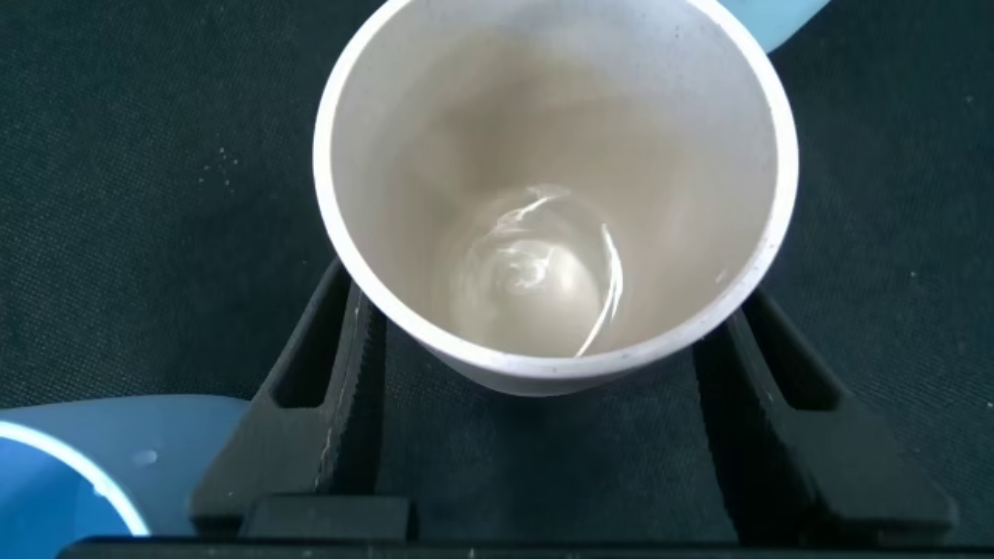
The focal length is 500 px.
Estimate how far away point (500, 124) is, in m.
0.134
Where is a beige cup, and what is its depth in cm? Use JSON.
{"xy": [598, 101], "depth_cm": 12.3}
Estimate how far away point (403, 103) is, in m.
0.109
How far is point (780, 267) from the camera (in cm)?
18.6
